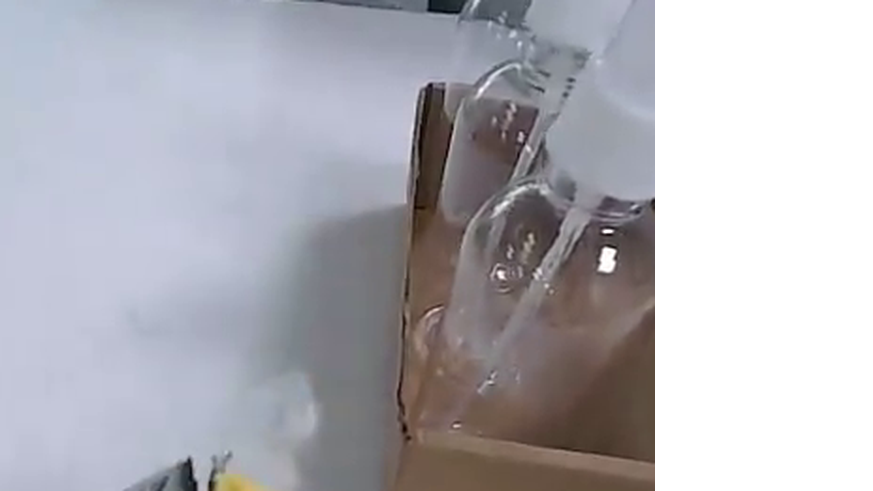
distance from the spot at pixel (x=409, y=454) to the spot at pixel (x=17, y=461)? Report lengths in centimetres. 11.2
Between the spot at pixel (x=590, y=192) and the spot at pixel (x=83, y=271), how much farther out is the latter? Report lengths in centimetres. 11.8
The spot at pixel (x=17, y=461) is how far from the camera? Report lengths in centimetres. 21.8
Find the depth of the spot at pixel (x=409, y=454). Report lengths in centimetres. 16.9
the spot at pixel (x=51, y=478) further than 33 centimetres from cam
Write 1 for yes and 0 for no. 0
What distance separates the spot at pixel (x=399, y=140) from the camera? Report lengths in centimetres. 33.9
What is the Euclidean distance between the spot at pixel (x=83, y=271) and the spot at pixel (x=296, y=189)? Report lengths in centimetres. 8.4
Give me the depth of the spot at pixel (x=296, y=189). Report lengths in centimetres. 31.2
